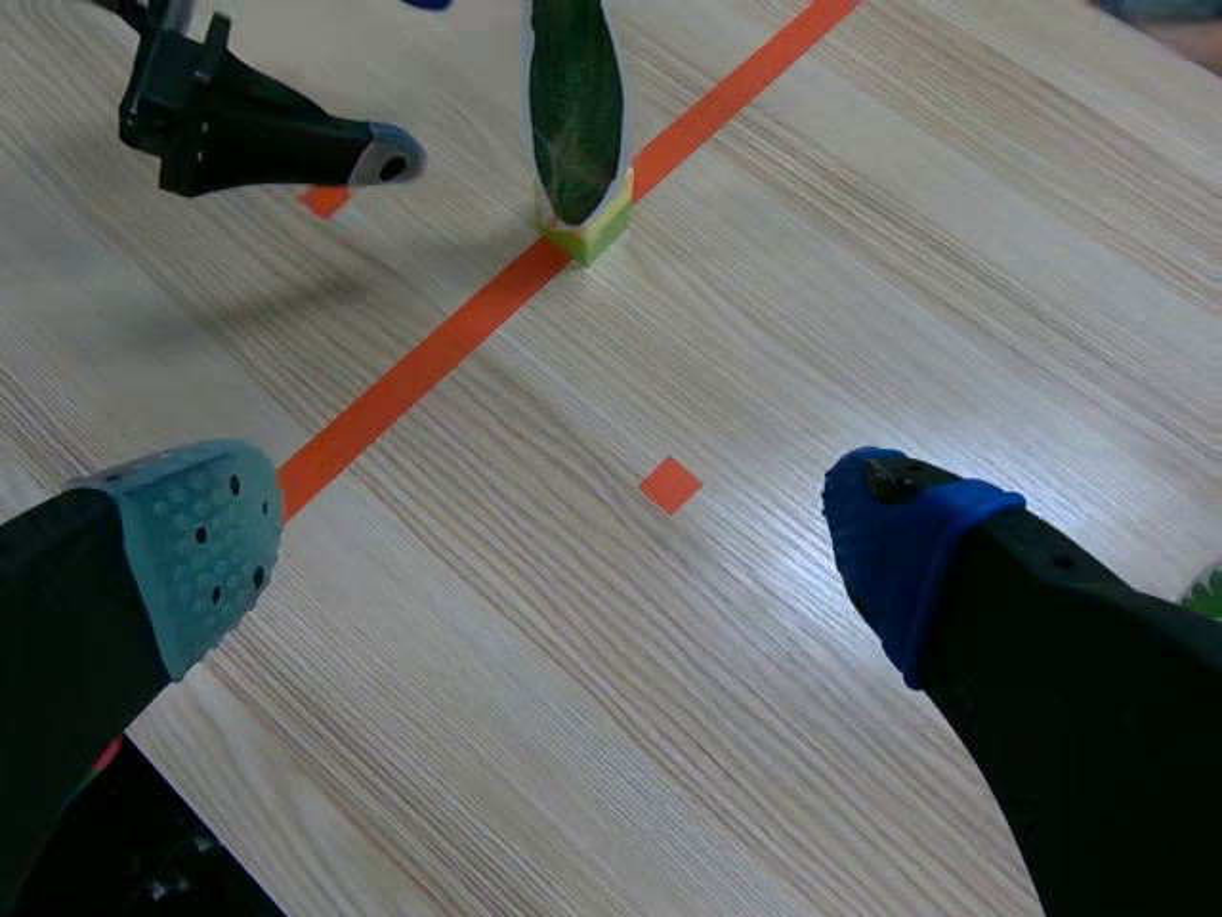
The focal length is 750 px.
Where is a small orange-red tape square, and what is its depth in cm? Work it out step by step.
Location: (673, 486)
Edge pixels: (654, 501), (687, 469)
Span in pixels = sqrt((687 - 654)^2 + (501 - 469)^2) = 46 px
Actual span ≈ 2.0 cm
Distance from the camera = focal length * actual span / span in pixels = 750 * 2.0 / 46 = 32.6 cm
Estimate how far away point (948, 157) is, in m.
0.39
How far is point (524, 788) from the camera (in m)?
0.27
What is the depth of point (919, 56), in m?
0.41
